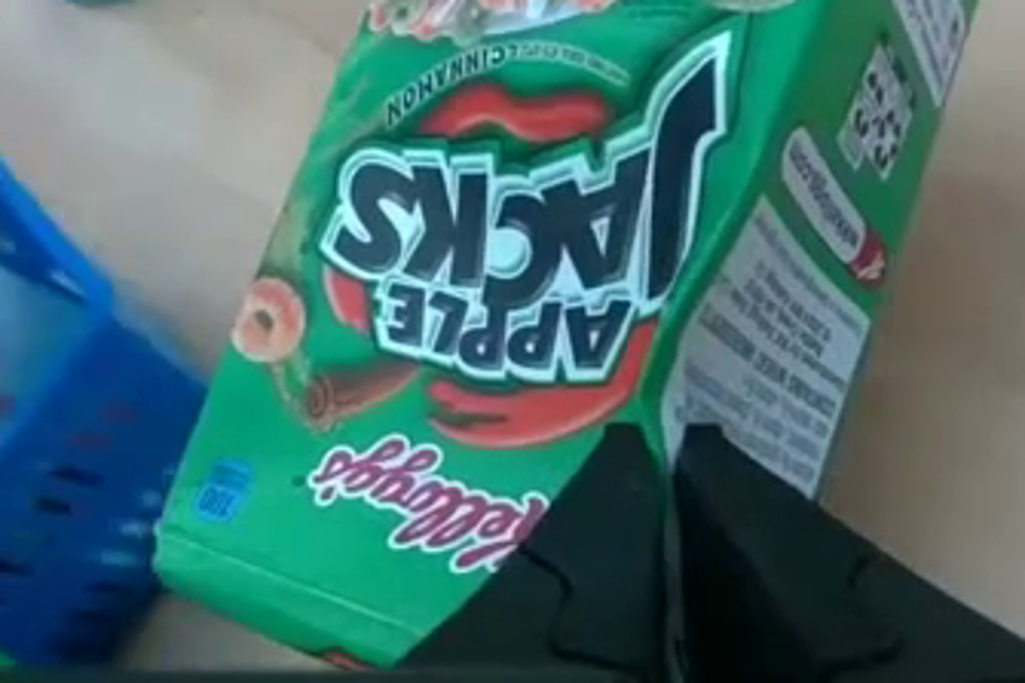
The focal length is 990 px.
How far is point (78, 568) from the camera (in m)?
0.191
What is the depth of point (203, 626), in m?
0.202
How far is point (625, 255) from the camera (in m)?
0.110
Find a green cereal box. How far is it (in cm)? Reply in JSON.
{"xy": [598, 209], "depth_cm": 11.3}
